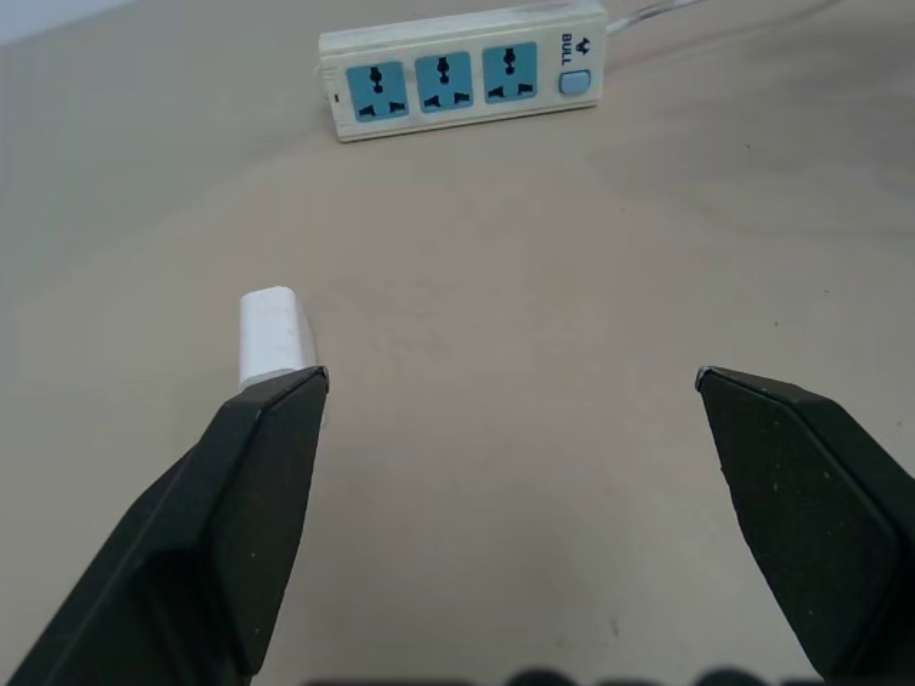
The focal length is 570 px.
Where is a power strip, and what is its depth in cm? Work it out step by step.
Position in the image: (459, 70)
Opposite edges: (323, 89), (603, 49)
Size in the image = √((603 - 323)² + (89 - 49)²) = 283 px
Actual size ≈ 16.8 cm
Depth = focal length × actual size / size in the image = 570 × 16.8 / 283 = 33.8 cm
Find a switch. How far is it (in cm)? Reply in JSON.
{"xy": [574, 82], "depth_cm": 34.4}
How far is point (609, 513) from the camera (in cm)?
18.2
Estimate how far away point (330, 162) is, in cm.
33.9
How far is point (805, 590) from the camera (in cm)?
7.2
